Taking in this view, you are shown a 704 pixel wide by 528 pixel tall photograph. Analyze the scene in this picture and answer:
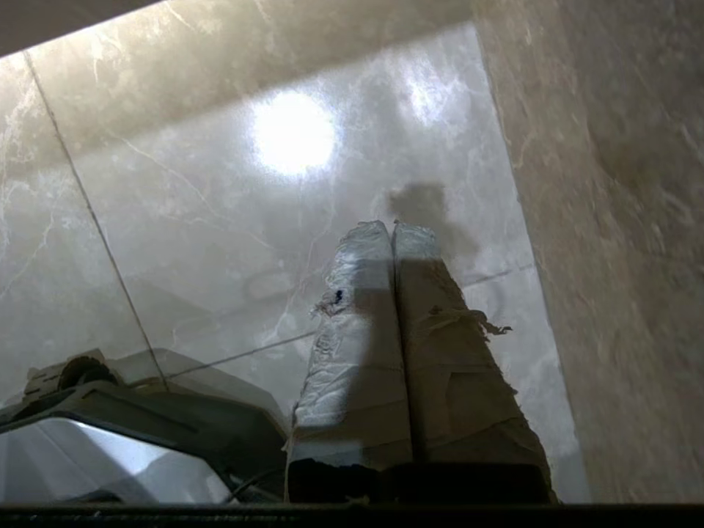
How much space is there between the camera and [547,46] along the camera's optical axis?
450 millimetres

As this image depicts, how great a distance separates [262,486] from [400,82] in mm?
514

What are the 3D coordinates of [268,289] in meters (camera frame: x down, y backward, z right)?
(0.035, -0.663, -0.116)

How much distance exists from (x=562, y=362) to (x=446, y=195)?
303 millimetres

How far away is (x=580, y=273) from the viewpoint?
1.750ft

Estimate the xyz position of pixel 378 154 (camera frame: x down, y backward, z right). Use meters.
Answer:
(-0.146, -0.630, 0.036)

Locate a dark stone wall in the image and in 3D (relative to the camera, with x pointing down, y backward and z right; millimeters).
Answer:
[685,221], at (-30, -334, 237)

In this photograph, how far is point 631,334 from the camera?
1.519ft

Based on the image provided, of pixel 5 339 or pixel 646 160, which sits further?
pixel 5 339

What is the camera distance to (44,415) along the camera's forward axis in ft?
1.45

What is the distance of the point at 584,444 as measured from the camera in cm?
71.0

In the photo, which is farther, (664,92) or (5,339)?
(5,339)

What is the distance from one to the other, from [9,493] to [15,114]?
45.6 cm

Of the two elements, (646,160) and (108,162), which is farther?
(108,162)

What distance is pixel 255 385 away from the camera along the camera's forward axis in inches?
27.43

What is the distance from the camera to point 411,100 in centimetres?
61.7

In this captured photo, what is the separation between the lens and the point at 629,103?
1.165ft

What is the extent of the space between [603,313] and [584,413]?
0.765ft
